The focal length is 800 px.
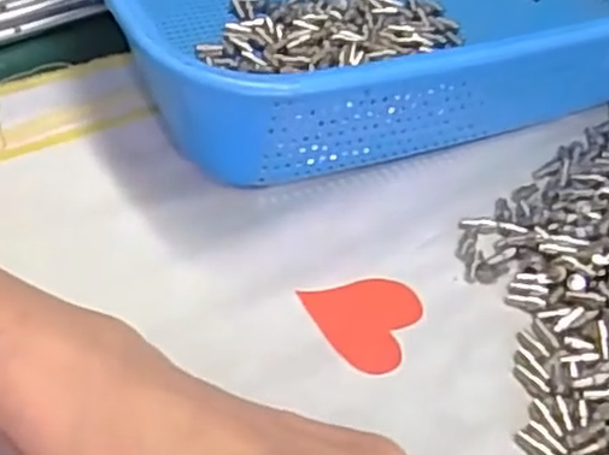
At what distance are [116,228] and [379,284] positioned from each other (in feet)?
0.333

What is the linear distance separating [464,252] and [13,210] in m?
0.173

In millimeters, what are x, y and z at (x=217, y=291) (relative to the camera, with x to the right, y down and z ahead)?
(-31, 22, 287)

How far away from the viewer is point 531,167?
342 millimetres

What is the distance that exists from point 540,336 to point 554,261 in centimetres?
3.1

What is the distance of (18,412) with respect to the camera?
18.9 cm

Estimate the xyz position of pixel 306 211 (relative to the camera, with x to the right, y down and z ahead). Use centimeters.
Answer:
(0.1, -0.7, 31.4)

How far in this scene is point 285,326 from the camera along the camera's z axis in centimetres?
27.6

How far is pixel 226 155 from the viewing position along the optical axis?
0.320 metres

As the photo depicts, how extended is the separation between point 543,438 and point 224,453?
119mm

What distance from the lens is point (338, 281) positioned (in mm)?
293

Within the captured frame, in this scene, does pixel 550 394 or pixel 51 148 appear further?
pixel 51 148

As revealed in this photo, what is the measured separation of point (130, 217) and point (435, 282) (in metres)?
0.118

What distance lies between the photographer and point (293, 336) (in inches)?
10.77

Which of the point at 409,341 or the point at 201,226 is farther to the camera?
the point at 201,226

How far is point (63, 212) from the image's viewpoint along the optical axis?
307mm

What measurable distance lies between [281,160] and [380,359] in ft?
0.291

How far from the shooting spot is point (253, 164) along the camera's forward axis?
317mm

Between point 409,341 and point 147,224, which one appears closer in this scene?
point 409,341

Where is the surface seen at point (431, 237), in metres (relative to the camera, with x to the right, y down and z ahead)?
(0.048, 0.003, 0.311)

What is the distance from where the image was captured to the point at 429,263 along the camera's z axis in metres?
0.304
